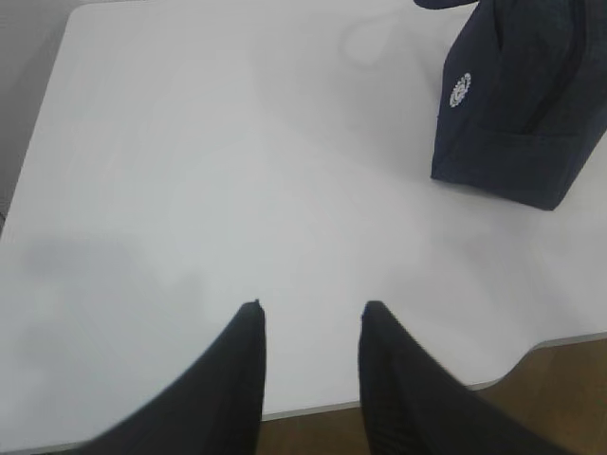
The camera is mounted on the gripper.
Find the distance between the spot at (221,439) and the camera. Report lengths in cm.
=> 6.6
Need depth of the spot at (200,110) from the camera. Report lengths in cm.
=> 36.8
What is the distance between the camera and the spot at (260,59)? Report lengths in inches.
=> 15.4
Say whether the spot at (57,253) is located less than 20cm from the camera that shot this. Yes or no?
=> no
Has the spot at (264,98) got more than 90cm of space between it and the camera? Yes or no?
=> no
